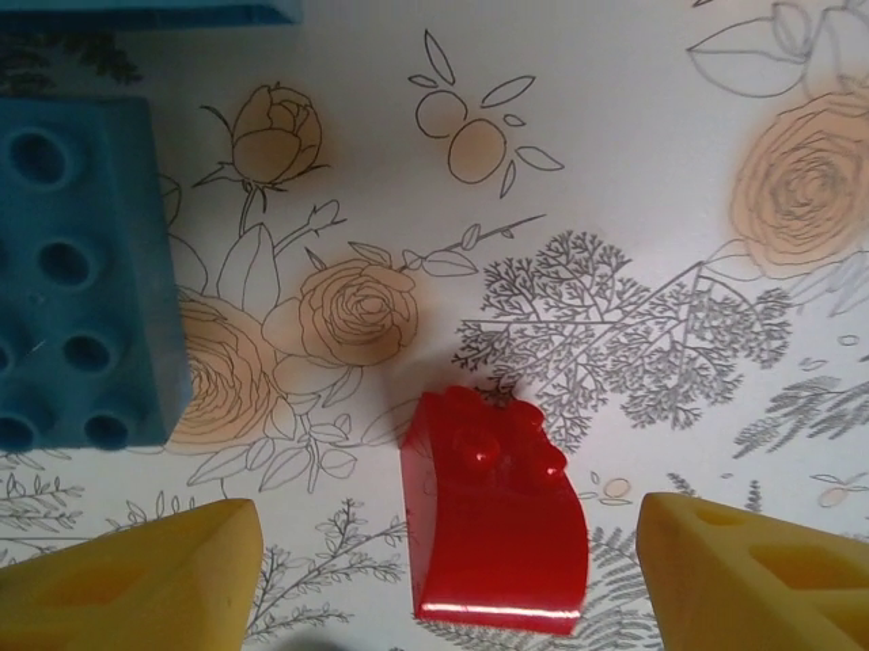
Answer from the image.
**Question:** In a per-half count of items, which half's total, right or left, does the flowered table cover located at (589, 209) not add to?
**Answer:** Left

**Question:** Going by the picture, should the flowered table cover located at (589, 209) be shifted right or left to make it more off-centre?
**Answer:** Right

